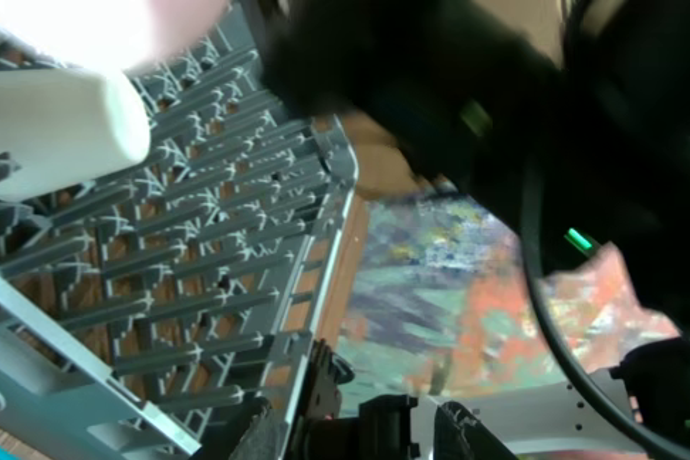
Compute the distance along the gripper's forward axis from the finger tips to the grey dish rack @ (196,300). I need it in centimeters. Answer in JSON.
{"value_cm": 24.1}

Is the grey dish rack to the gripper's left or to its right? Answer in JSON.
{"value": "left"}

